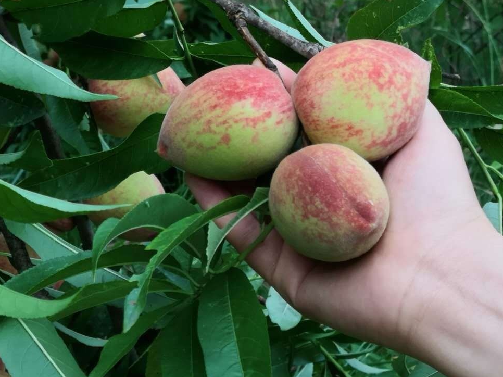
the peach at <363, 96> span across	5.5 cm.
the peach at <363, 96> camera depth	49.0 cm.
